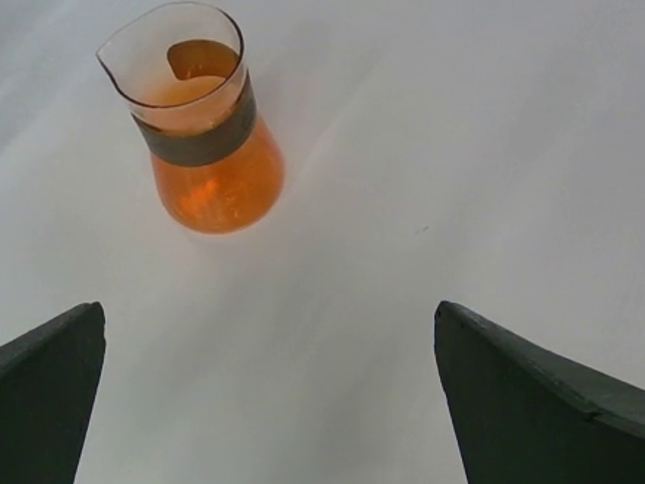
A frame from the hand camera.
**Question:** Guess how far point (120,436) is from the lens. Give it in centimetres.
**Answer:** 32.9 cm

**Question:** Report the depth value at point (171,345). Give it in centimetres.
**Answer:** 35.2 cm

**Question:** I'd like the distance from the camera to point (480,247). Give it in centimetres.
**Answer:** 37.3 cm

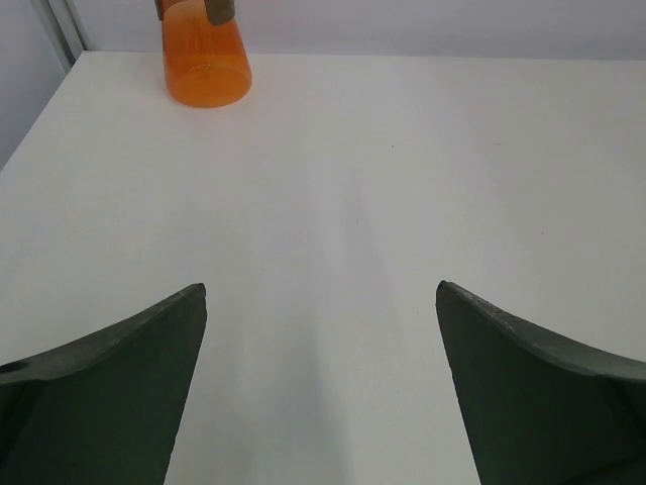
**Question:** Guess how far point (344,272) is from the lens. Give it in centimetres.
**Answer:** 28.1 cm

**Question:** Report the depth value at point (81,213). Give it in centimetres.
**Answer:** 30.5 cm

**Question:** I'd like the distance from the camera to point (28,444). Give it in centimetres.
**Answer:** 6.2 cm

